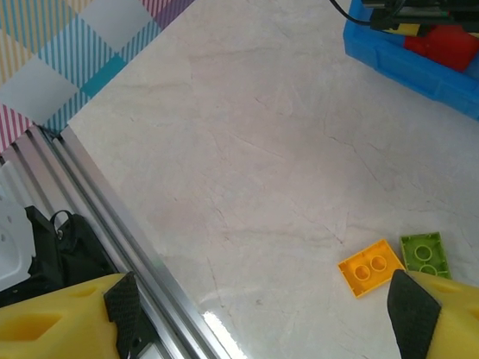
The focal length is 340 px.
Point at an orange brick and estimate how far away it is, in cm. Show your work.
Pixel: (371, 269)
Edges: (346, 282), (395, 254)
Size in pixels = √((395 − 346)² + (282 − 254)²) = 56 px
Actual size ≈ 4.7 cm
Distance from the camera = focal length × actual size / size in pixels = 340 × 4.7 / 56 = 28.5 cm
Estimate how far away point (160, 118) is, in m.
0.46
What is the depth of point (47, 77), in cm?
52.1
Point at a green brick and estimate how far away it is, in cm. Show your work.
Pixel: (423, 254)
Edges: (404, 260), (444, 254)
Size in pixels = √((444 − 404)² + (260 − 254)²) = 40 px
Actual size ≈ 3.1 cm
Distance from the camera = focal length × actual size / size in pixels = 340 × 3.1 / 40 = 26.4 cm
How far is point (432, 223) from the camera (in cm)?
30.6
